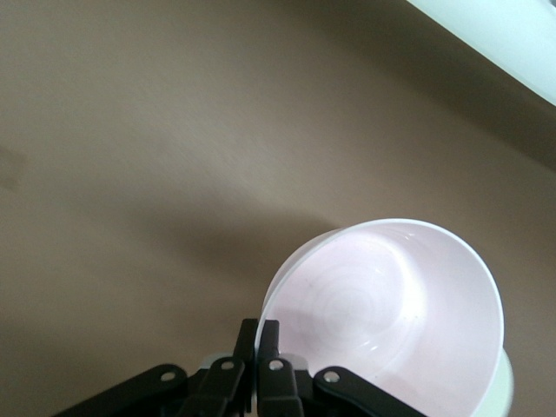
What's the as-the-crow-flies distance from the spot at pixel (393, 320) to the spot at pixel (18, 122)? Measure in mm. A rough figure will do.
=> 296
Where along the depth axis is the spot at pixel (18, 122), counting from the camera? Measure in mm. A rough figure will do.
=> 248
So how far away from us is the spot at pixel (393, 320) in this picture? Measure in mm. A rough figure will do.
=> 195
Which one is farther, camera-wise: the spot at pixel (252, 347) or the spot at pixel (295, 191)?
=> spot at pixel (295, 191)
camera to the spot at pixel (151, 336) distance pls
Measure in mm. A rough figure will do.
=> 274
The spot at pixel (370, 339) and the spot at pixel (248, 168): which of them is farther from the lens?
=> spot at pixel (248, 168)
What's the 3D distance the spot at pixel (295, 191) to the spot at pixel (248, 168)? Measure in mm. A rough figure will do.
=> 43
